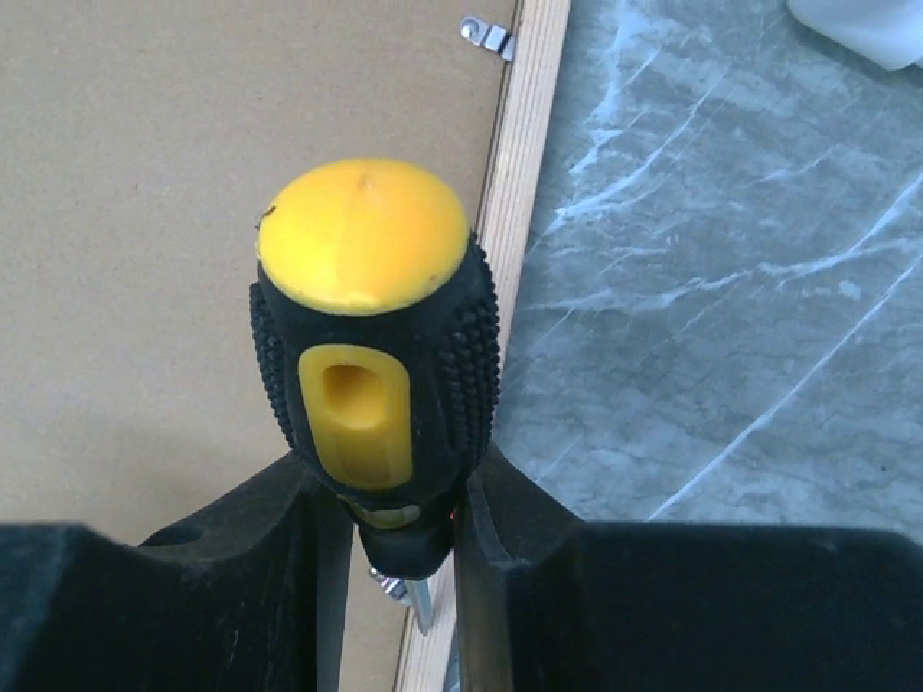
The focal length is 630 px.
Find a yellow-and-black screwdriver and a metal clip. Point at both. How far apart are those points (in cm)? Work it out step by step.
Yellow-and-black screwdriver: pixel (374, 302), depth ≈ 6.3 cm
Metal clip: pixel (483, 35), depth ≈ 21.1 cm
Offset in the image plane ≈ 10.3 cm
Depth offset = 21.1 − 6.3 = 14.8 cm
Straight-line distance = √(offset in the image plane² + depth offset²) = √(10.3² + 14.8²) = 18.0 cm
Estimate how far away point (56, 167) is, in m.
0.217
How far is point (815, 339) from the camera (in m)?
0.228
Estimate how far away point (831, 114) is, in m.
0.217
